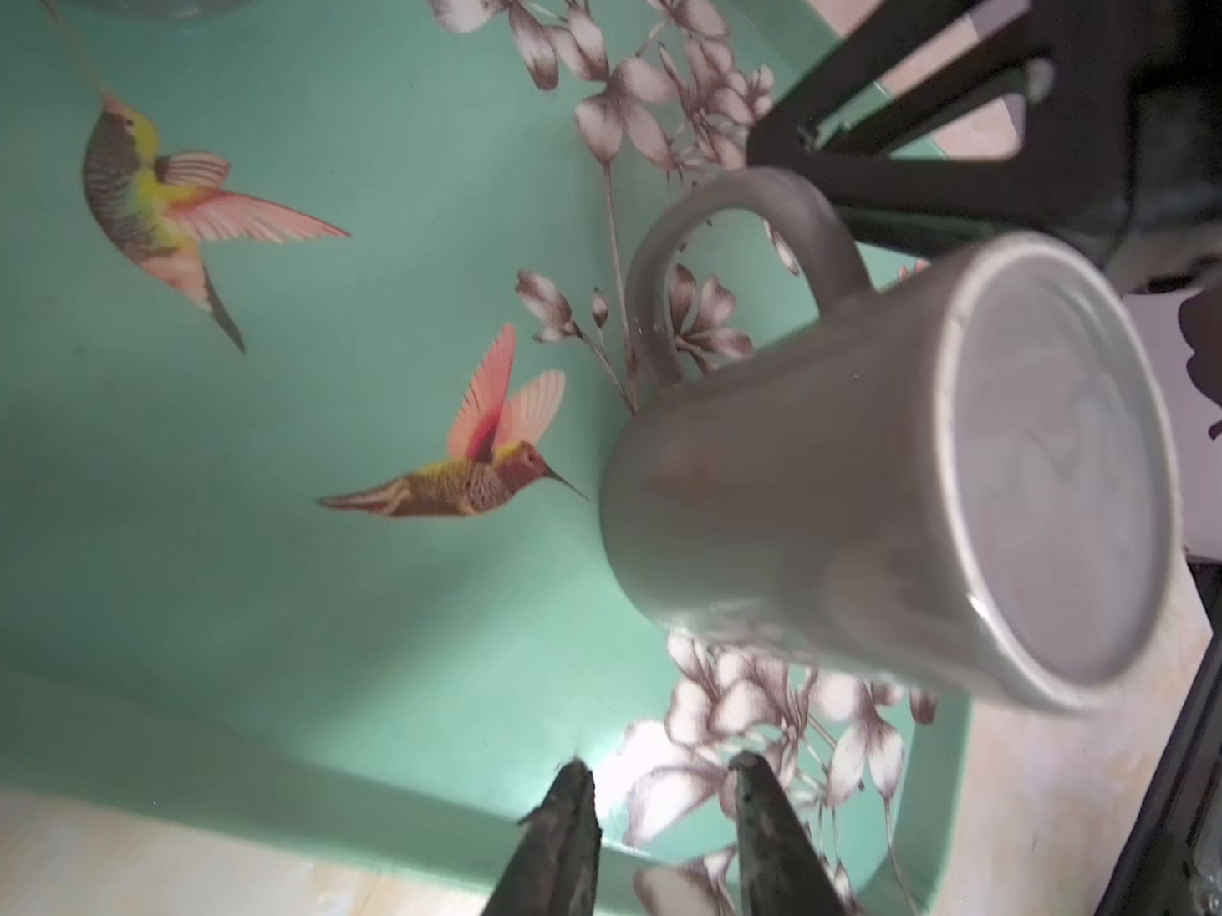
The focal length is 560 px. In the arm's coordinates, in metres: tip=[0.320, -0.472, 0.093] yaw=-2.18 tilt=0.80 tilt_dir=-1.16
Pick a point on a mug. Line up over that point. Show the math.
Mug: at (893, 503)
Where the gripper would land: (530, 718)
Offset right in the image: about 0.024 m
Offset up in the image: about 0.045 m
Image right, in the arm's axes = (cos(yaw), sin(yaw)) = (cos(-2.18), sin(-2.18)) = (-0.572, -0.820)
Image up, in the arm's axes = (-sin(yaw), cos(yaw)) = (0.820, -0.572)
Move = offset right * image right + offset up * image up = 0.024 * (-0.572, -0.820) + 0.045 * (0.820, -0.572) = (0.023, -0.045) m
Target = tip + move = (0.320, -0.472) + (0.023, -0.045) = (0.343, -0.517) m
Distance to move = sqrt(0.023^2 + (-0.045)^2) = 0.051 m
Lined up to begin with (within 0.02 m)? 0.051 >= 0.02, so no
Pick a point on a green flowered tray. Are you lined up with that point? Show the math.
Green flowered tray: at (235, 593)
Where the gripper would land: (530, 718)
Offset right in the image: about -0.072 m
Offset up in the image: about 0.033 m
Image right, in the arm's axes = (cos(yaw), sin(yaw)) = (cos(-2.18), sin(-2.18)) = (-0.572, -0.820)
Image up, in the arm's axes = (-sin(yaw), cos(yaw)) = (0.820, -0.572)
Move = offset right * image right + offset up * image up = -0.072 * (-0.572, -0.820) + 0.033 * (0.820, -0.572) = (0.068, 0.040) m
Target = tip + move = (0.320, -0.472) + (0.068, 0.040) = (0.388, -0.432) m
Distance to move = sqrt(0.068^2 + 0.040^2) = 0.079 m
Lined up (within 0.02 m)? 0.079 >= 0.02, so no
